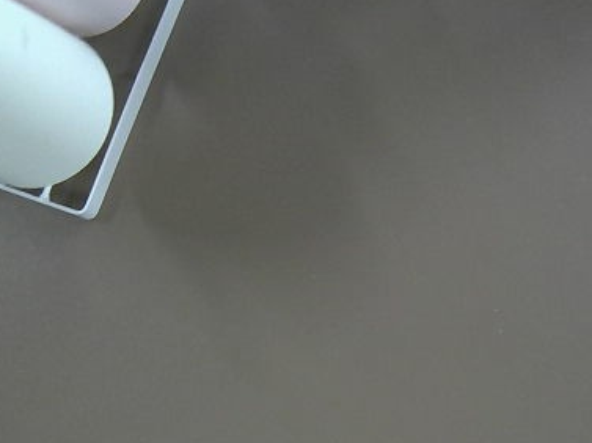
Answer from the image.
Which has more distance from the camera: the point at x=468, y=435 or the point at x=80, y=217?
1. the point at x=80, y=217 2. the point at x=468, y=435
1.
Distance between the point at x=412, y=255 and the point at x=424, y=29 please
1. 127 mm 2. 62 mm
1.
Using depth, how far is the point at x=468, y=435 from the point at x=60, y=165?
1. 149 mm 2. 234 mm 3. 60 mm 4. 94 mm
2.
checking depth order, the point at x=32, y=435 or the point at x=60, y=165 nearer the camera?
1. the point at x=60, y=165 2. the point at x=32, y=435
1.
